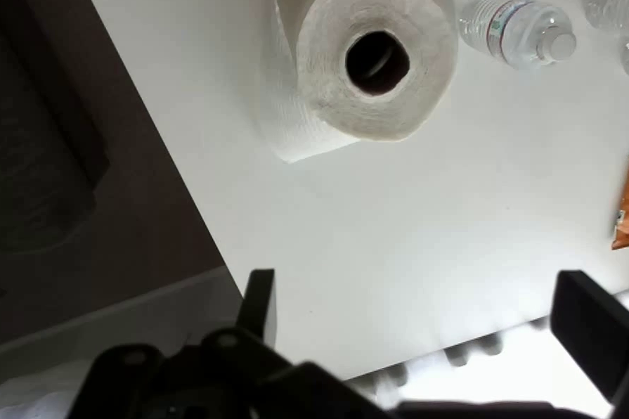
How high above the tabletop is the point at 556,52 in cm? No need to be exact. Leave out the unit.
19
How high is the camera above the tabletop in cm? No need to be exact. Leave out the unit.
65
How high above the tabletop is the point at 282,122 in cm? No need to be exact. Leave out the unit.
0
